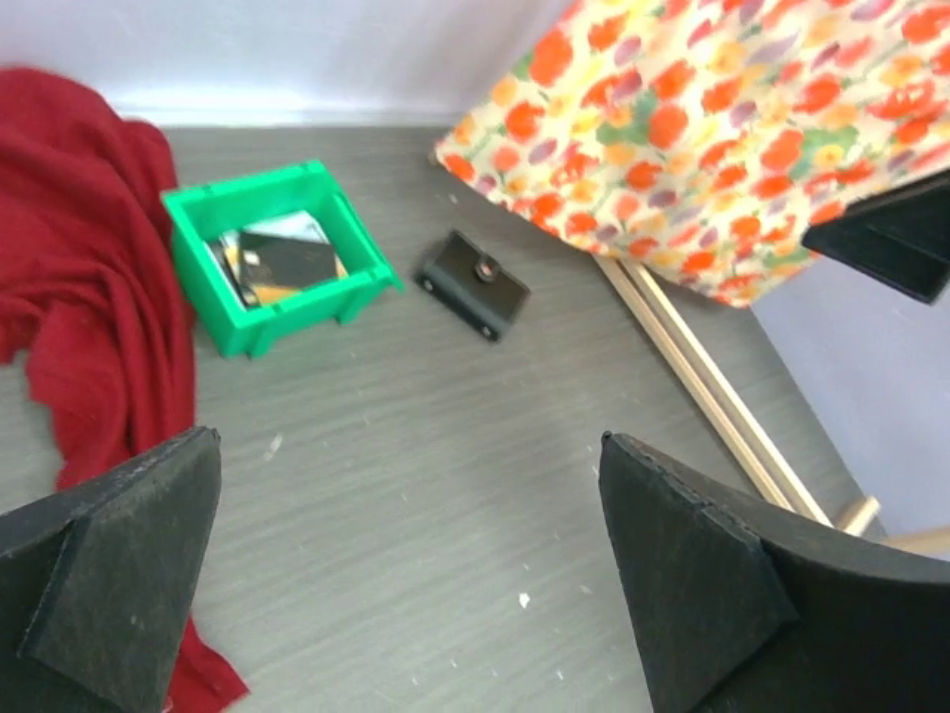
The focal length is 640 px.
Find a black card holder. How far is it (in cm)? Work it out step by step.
Position in the image: (463, 278)
Opposite edges: (434, 254), (516, 318)
Apparent span = √((516 − 434)² + (318 − 254)²) = 104 px
Real span ≈ 10.1 cm
Distance from the camera = focal length × real span ÷ apparent span = 640 × 10.1 ÷ 104 = 62.2 cm
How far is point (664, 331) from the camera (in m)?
0.717
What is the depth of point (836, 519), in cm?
72.6
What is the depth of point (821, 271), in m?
0.778
